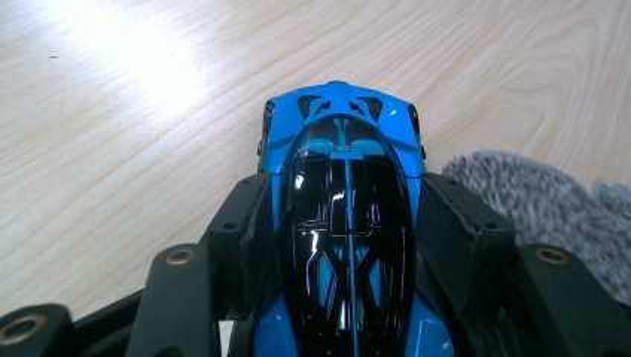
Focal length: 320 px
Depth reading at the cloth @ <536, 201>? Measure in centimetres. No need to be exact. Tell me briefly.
Maybe 14 centimeters.
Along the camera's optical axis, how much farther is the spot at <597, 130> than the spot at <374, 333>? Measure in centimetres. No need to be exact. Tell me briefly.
Roughly 10 centimeters.
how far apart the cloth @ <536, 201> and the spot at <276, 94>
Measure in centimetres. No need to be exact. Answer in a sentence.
That's roughly 14 centimeters.
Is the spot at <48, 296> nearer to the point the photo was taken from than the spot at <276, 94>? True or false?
true
